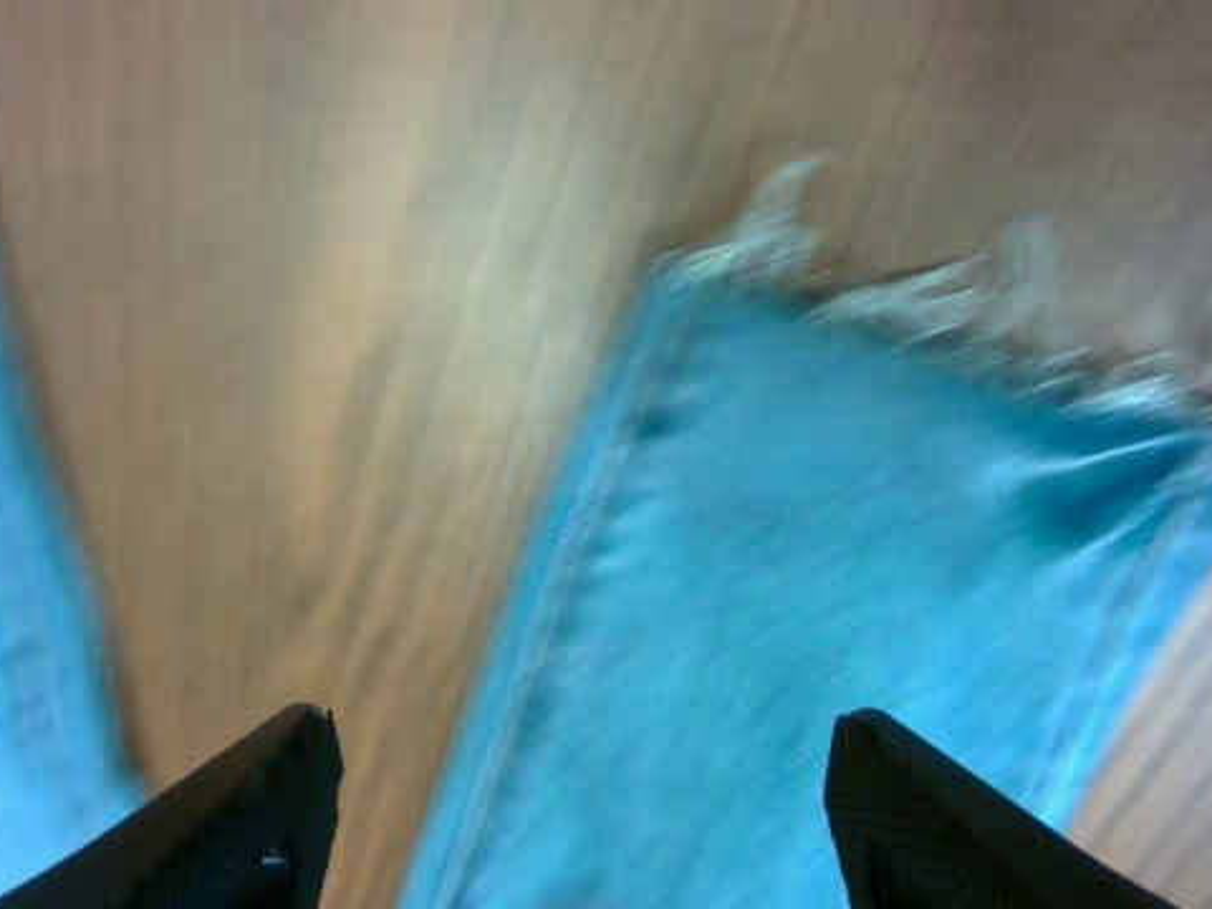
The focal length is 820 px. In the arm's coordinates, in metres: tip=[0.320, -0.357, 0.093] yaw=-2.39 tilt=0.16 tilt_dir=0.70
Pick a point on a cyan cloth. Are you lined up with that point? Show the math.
Cyan cloth: pixel (854, 531)
Going straight down, the gripper lands at: (652, 433)
Gap right in the picture ≈ 0.047 m
Gap up in the picture ≈ -0.020 m
Picture right, in the arm's axes = (cos(yaw), sin(yaw)) = (cos(-2.39), sin(-2.39)) = (-0.731, -0.683)
Picture up, in the arm's axes = (-sin(yaw), cos(yaw)) = (0.683, -0.731)
Move = gap right × picture right + gap up × picture up = 0.047 × (-0.731, -0.683) + (-0.020) × (0.683, -0.731) = (-0.048, -0.017) m
New position = tip + move = (0.320, -0.357) + (-0.048, -0.017) = (0.272, -0.374) m
Length of the move = √((-0.048)² + (-0.017)²) = 0.051 m
Lined up (within 0.02 m)? 0.051 ≥ 0.02, so no
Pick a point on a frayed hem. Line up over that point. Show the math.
Frayed hem: pixel (973, 314)
Going straight down, the gripper lands at: (652, 433)
Gap right in the picture ≈ 0.062 m
Gap up in the picture ≈ 0.030 m
Picture right, in the arm's axes = (cos(yaw), sin(yaw)) = (cos(-2.39), sin(-2.39)) = (-0.731, -0.683)
Picture up, in the arm's axes = (-sin(yaw), cos(yaw)) = (0.683, -0.731)
Move = gap right × picture right + gap up × picture up = 0.062 × (-0.731, -0.683) + 0.030 × (0.683, -0.731) = (-0.025, -0.064) m
New position = tip + move = (0.320, -0.357) + (-0.025, -0.064) = (0.295, -0.421) m
Length of the move = √((-0.025)² + (-0.064)²) = 0.069 m
Lined up already (within 0.02 m)? 0.069 ≥ 0.02, so no
